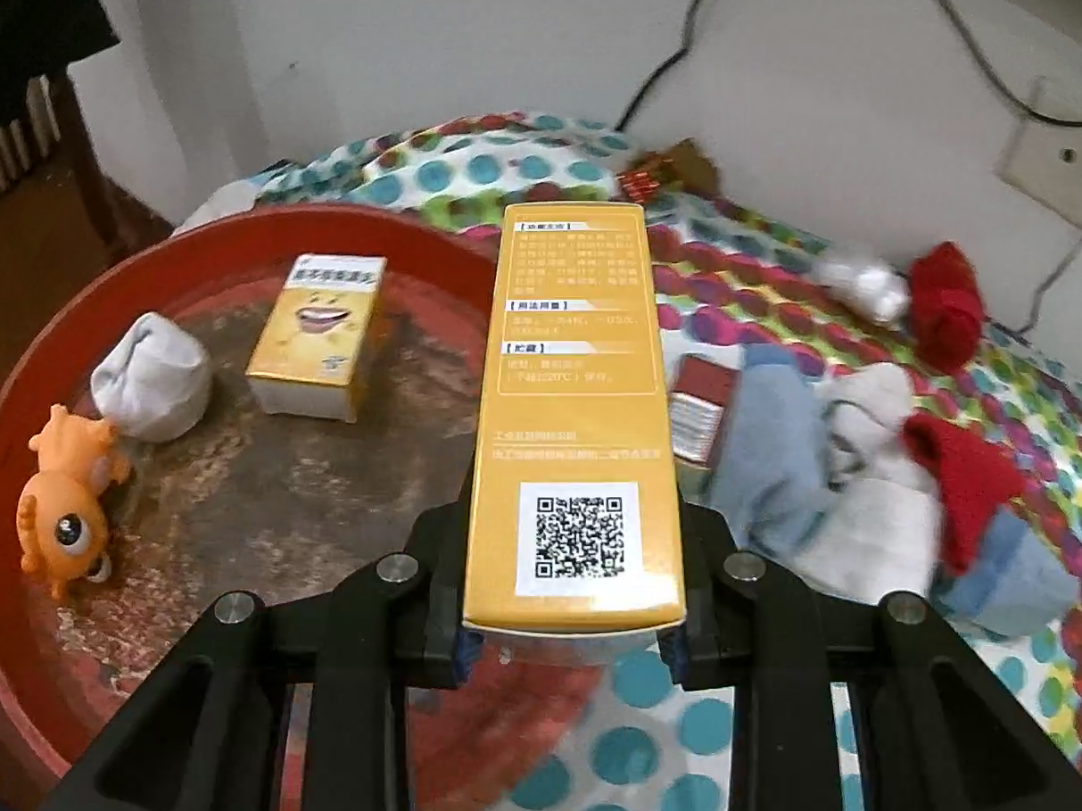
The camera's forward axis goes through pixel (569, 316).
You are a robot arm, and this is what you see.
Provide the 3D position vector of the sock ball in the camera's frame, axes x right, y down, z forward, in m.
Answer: -0.186, 0.025, 0.197
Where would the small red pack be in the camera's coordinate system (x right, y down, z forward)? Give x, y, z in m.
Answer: 0.059, 0.038, 0.246
